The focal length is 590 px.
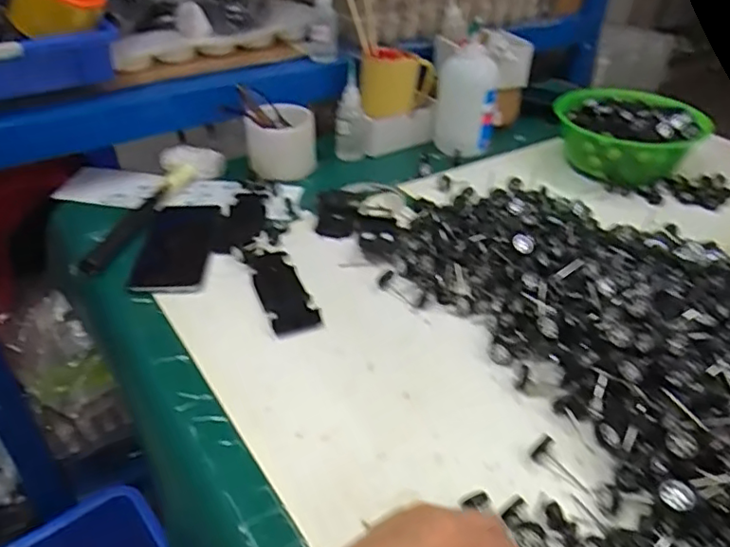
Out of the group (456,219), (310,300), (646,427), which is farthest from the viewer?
(456,219)

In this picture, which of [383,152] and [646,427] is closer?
[646,427]

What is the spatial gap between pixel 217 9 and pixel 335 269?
45.3 centimetres

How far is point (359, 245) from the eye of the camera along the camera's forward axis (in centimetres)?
65.9

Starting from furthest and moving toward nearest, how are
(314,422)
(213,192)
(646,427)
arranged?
1. (213,192)
2. (314,422)
3. (646,427)

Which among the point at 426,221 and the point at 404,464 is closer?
the point at 404,464

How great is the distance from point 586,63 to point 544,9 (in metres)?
0.194

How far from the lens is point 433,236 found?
65.5 centimetres

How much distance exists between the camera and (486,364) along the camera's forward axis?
506mm

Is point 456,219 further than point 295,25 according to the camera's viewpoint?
No

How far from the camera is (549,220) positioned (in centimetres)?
62.6

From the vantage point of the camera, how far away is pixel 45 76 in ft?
2.278

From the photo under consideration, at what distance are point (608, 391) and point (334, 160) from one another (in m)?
0.510

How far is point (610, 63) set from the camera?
4.021ft

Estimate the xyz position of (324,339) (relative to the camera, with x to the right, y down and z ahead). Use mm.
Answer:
(-37, 61, 532)

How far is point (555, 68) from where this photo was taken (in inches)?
45.47

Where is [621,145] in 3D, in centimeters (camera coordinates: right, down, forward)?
(31.8, -15.8, 73.0)

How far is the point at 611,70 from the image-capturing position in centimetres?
123.9

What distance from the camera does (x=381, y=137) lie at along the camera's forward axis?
0.850 meters

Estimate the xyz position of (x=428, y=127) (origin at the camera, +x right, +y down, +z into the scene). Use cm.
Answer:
(9.3, -21.5, 86.6)

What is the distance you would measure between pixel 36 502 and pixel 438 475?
0.931m

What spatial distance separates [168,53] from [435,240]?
450mm

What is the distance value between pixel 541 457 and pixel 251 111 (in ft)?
1.857
